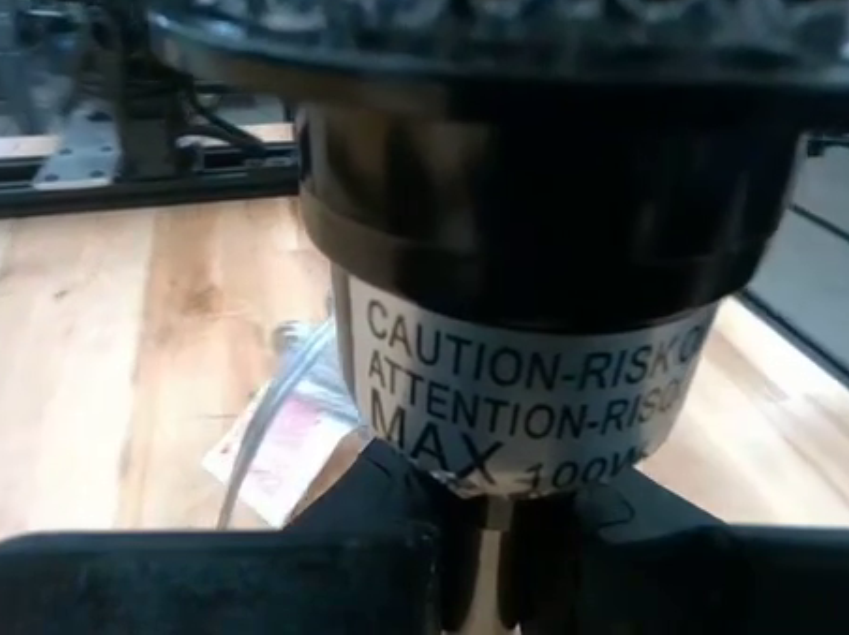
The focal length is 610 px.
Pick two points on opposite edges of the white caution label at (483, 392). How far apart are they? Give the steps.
Actual size ~ 3.6 cm
Edges: (356, 382), (679, 409)
Size in pixels = sqrt((679 - 356)**2 + (409 - 382)**2) = 324 px
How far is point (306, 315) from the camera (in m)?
0.34
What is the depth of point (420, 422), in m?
0.06
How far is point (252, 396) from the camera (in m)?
0.29
